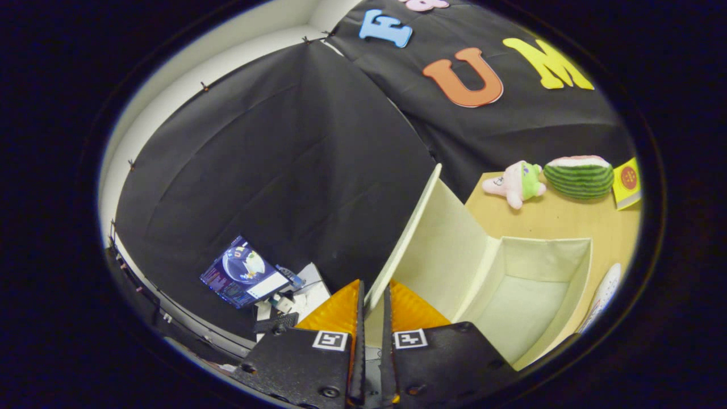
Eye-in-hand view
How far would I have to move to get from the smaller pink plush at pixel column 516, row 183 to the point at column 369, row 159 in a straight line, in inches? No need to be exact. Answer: 25 in.
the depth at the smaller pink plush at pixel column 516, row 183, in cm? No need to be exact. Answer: 46 cm.
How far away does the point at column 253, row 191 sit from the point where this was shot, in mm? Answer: 728 mm.
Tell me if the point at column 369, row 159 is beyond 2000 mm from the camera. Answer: No.
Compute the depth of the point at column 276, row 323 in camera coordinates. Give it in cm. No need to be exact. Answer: 63 cm.
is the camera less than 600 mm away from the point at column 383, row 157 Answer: No.
